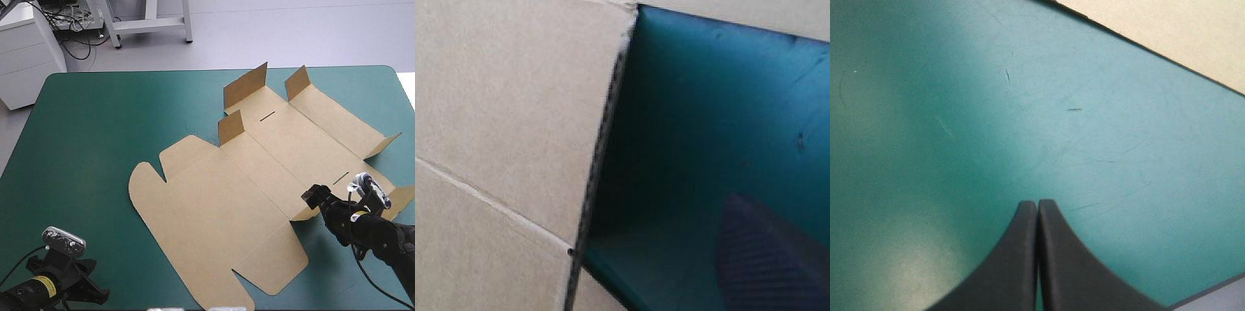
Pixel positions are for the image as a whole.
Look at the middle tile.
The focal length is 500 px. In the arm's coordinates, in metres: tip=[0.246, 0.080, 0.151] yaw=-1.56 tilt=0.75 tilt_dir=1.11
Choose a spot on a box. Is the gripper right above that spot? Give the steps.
Box: pixel (430, 57)
Spot straight below the gripper: (678, 182)
Error right in the picture ≈ -0.132 m
Error up in the picture ≈ 0.043 m
Picture right, in the arm's axes = (cos(yaw), sin(yaw)) = (cos(-1.56), sin(-1.56)) = (0.011, -1.000)
Picture up, in the arm's axes = (-sin(yaw), cos(yaw)) = (1.000, 0.011)
Move = error right × picture right + error up × picture up = -0.132 × (0.011, -1.000) + 0.043 × (1.000, 0.011) = (0.042, 0.132) m
New position = tip + move = (0.246, 0.080) + (0.042, 0.132) = (0.288, 0.212) m
Length of the move = √(0.042² + 0.132²) = 0.139 m
Lined up (within 0.02 m)? 0.139 ≥ 0.02, so no
